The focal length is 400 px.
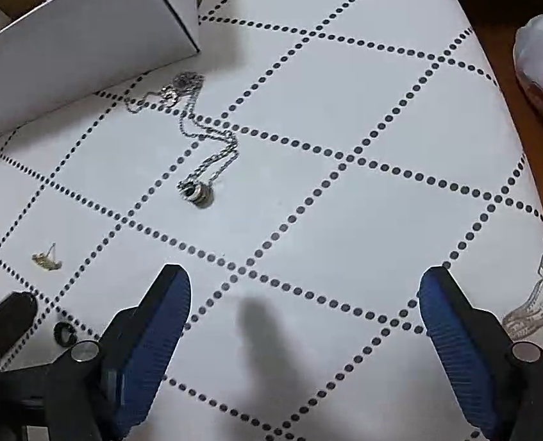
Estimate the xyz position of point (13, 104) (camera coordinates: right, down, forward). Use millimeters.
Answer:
(-154, -62, 191)

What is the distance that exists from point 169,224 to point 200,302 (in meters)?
0.04

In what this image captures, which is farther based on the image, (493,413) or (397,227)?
(397,227)

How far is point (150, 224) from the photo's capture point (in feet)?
0.57

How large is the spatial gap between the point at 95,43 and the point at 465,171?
0.18 m

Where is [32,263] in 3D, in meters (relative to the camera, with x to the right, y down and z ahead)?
(-0.131, 0.028, 0.189)

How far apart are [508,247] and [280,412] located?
0.11 meters

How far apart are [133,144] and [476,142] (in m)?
0.16

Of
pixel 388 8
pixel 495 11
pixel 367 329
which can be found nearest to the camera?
pixel 367 329

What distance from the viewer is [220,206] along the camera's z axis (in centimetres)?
16.8

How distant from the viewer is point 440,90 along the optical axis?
0.502 feet

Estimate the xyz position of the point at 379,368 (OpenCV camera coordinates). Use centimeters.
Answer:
(3.9, 5.7, 13.8)

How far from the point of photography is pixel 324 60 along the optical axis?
0.17m

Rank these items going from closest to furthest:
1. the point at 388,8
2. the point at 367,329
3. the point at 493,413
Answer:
the point at 493,413
the point at 367,329
the point at 388,8

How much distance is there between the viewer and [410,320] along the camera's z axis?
139mm

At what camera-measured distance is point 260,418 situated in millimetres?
145

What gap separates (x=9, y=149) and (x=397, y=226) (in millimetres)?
233

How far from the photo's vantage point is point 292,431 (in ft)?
0.46

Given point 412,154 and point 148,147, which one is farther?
point 148,147

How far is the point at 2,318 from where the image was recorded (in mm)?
138

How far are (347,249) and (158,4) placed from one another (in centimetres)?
13.1

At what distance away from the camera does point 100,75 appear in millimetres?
188

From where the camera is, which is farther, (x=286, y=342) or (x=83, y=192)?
(x=83, y=192)
